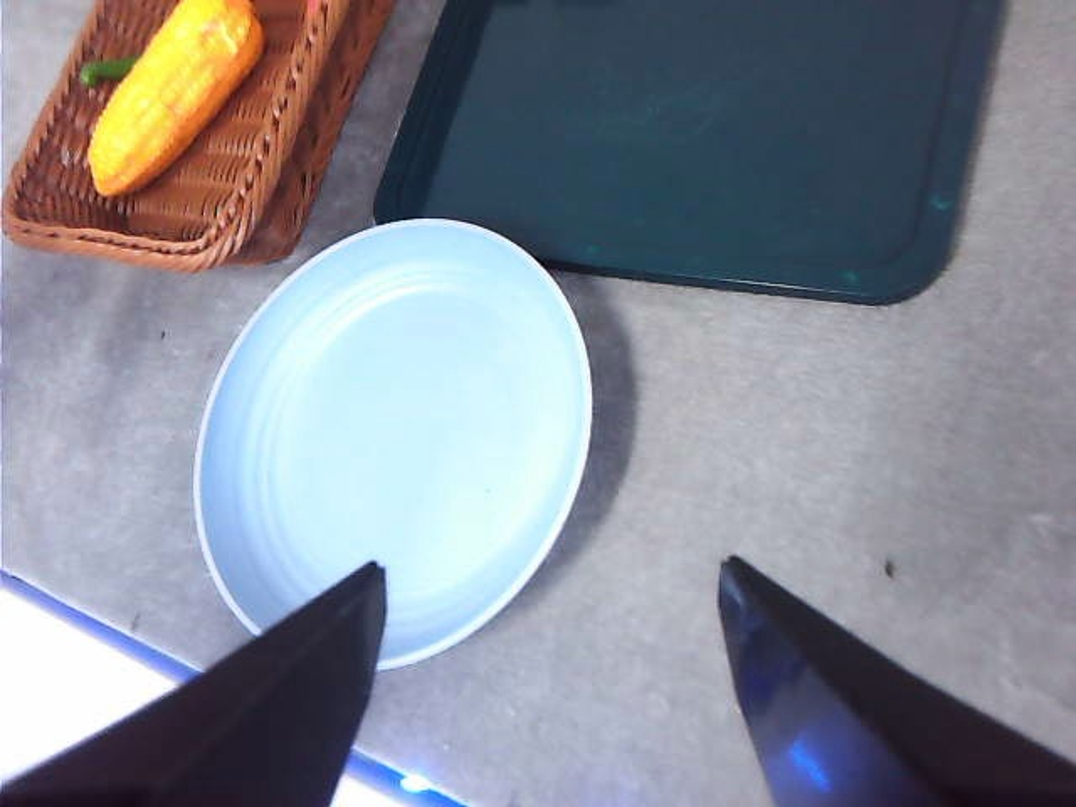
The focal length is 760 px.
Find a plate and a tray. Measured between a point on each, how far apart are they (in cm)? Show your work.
Plate: pixel (395, 429), depth ≈ 35.1 cm
Tray: pixel (706, 142), depth ≈ 33.0 cm
Difference across the image ≈ 18.8 cm
Depth difference = 35.1 - 33.0 = 2.1 cm
Straight-line distance = √(difference across the image² + depth difference²) = √(18.8² + 2.1²) = 18.9 cm
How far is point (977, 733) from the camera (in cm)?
7.2
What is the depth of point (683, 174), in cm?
33.0
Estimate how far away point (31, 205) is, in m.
0.42
